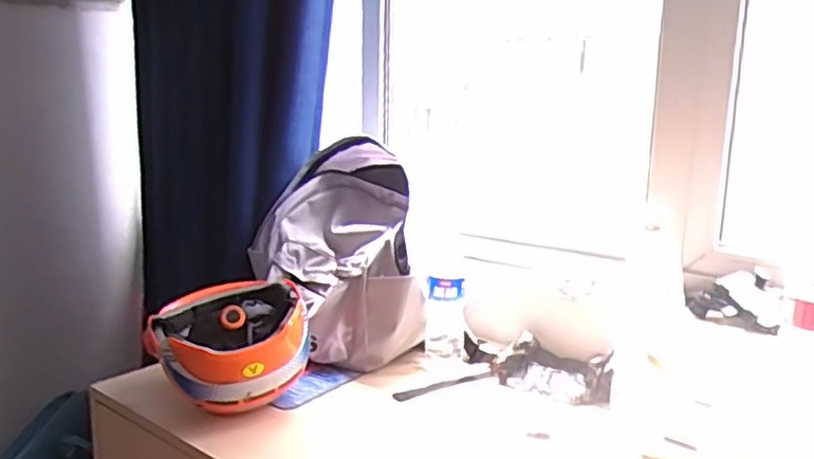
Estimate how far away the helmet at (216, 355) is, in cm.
105.6
